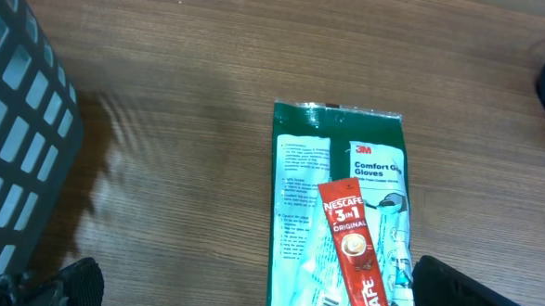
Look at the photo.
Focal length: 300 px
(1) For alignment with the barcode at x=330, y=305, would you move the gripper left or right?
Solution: Right!
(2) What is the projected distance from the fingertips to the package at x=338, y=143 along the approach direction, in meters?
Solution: 0.202 m along the approach axis.
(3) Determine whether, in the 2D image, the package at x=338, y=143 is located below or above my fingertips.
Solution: In the 2D image, the package at x=338, y=143 is above the fingertips.
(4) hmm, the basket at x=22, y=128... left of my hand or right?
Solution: Pretty sure it's left.
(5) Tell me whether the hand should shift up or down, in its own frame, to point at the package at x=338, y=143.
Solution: It's down in the gripper's frame.
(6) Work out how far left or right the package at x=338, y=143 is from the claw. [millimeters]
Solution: From here, 76 mm to the right.
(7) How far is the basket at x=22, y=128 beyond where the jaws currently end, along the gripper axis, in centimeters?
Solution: The basket at x=22, y=128: 10.2 cm.
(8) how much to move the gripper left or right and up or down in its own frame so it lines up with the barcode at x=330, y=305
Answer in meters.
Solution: The gripper should go 0.052 m to the right and 0.116 m down.
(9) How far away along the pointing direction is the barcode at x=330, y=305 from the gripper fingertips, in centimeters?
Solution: Close to 8.3 cm.
